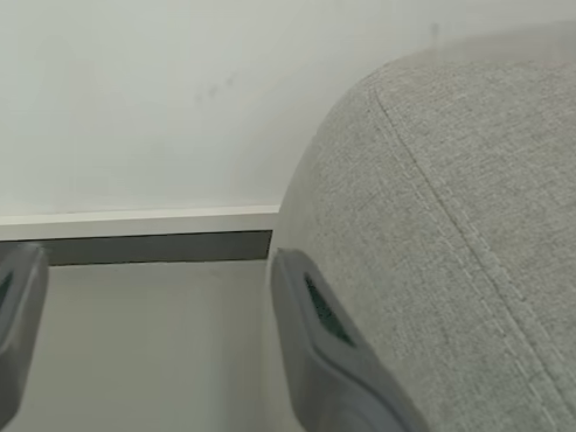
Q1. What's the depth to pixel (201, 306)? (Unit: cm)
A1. Its depth is about 59.3 cm.

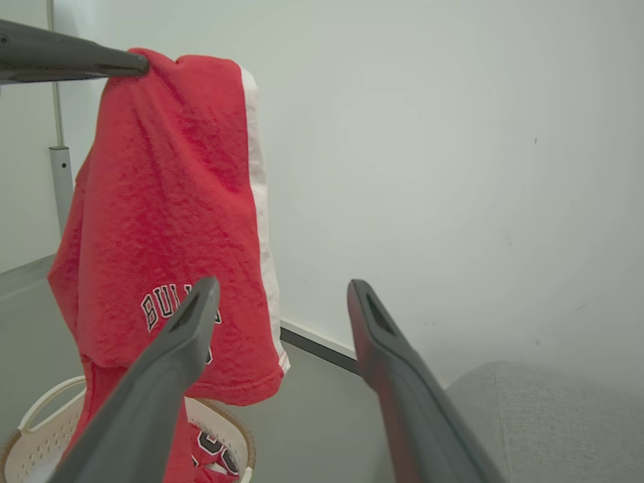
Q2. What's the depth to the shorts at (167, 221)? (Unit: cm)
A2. Its depth is about 17.6 cm.

